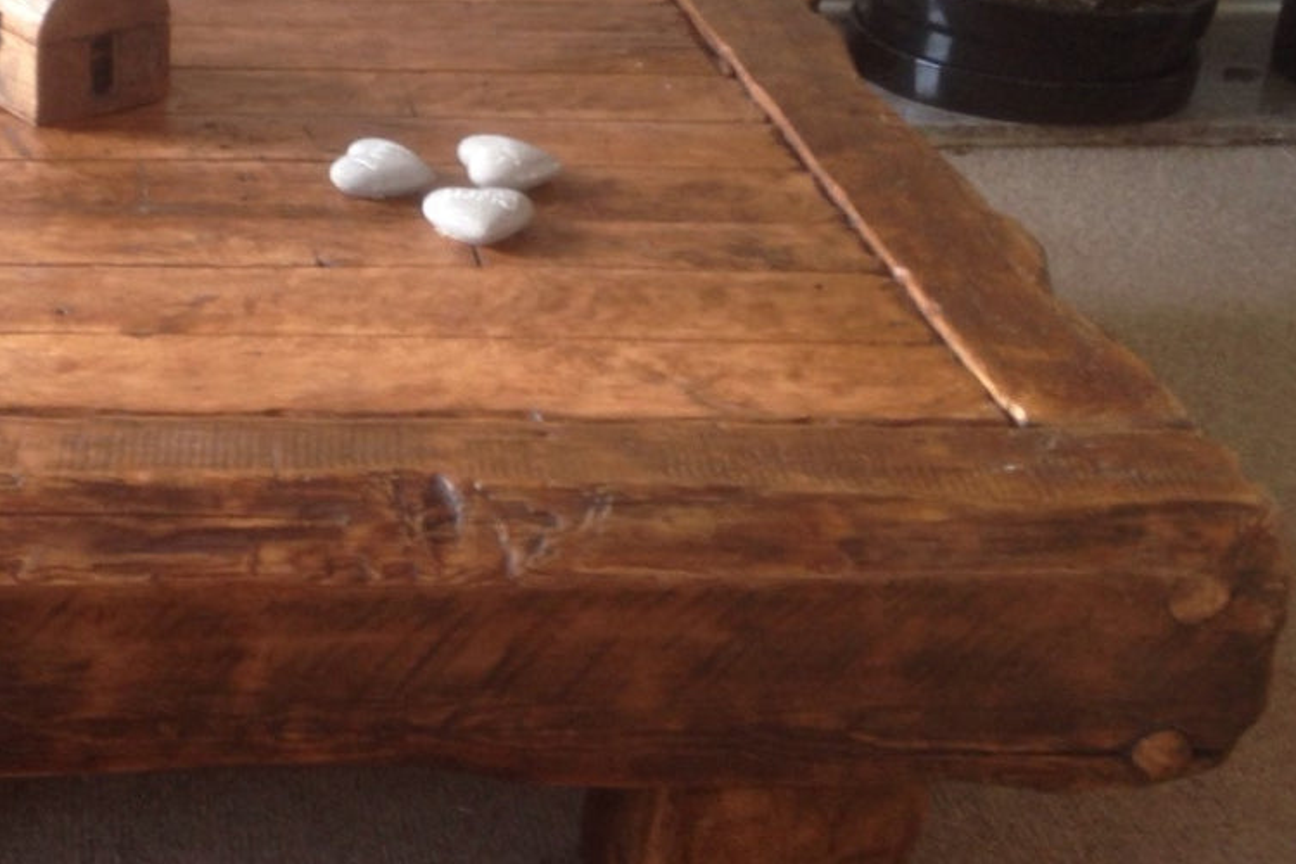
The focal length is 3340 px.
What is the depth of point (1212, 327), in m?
2.69
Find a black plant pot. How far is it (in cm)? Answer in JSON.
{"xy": [1023, 44], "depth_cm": 305.9}
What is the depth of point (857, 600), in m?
1.85
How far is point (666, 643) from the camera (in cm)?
185.3
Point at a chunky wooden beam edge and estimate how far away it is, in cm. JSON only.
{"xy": [137, 607], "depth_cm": 183.7}
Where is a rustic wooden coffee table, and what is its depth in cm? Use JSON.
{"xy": [120, 429], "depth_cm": 187.3}
